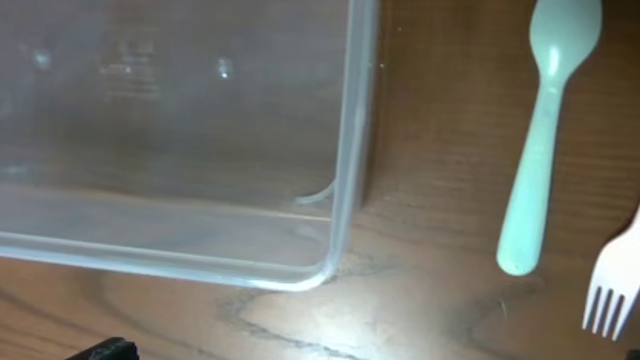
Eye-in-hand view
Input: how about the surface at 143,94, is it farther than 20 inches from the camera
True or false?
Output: false
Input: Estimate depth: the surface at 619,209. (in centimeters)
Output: Depth: 24.3 centimeters.
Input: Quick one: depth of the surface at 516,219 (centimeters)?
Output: Around 25.3 centimeters.
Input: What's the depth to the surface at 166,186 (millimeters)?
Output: Somewhere near 310 millimeters.
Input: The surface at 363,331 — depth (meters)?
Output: Depth: 0.285 meters.
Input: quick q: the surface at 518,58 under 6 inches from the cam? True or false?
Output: false
